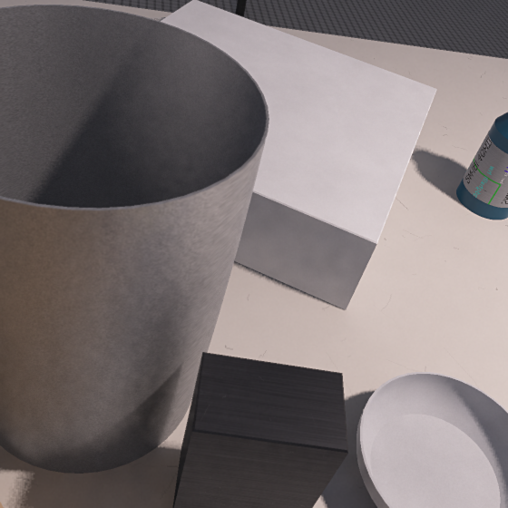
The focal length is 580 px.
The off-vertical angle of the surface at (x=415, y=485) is 90°.
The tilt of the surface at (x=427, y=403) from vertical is 45°.
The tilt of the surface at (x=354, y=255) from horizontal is 90°.
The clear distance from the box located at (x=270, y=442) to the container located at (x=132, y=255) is 0.6 centimetres.
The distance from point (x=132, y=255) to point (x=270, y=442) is 9.9 centimetres.
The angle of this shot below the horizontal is 44°.
